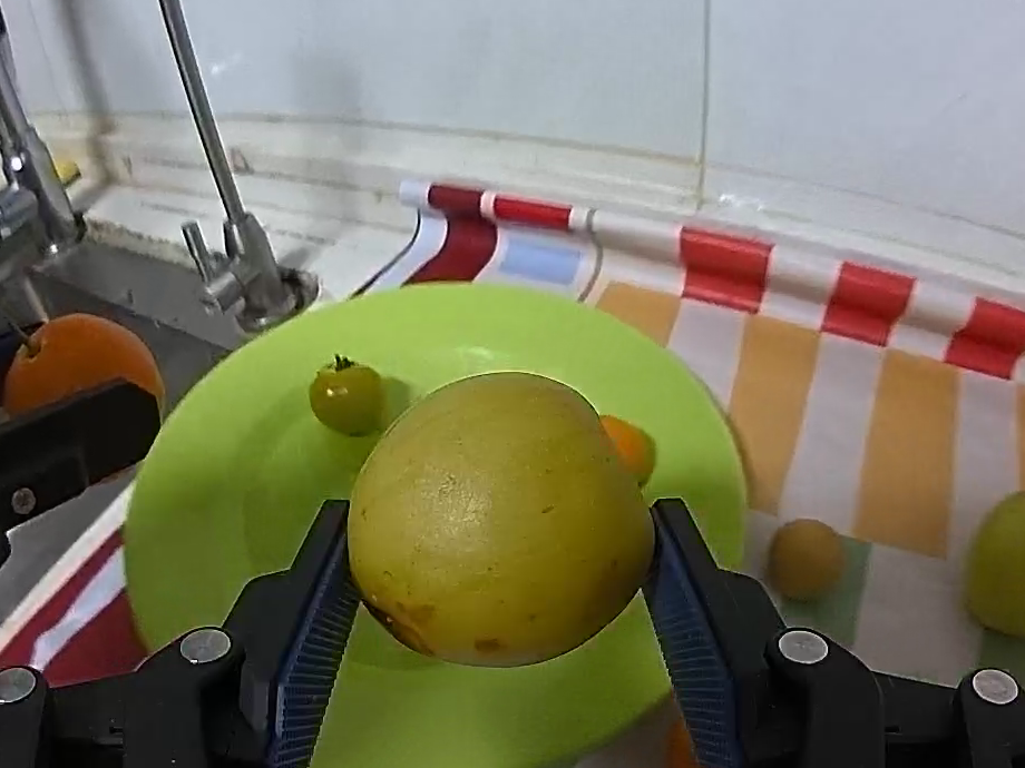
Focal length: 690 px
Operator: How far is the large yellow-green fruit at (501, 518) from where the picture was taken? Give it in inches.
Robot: 3.7 inches
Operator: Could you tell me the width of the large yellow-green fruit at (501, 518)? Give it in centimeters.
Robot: 4.6 centimeters
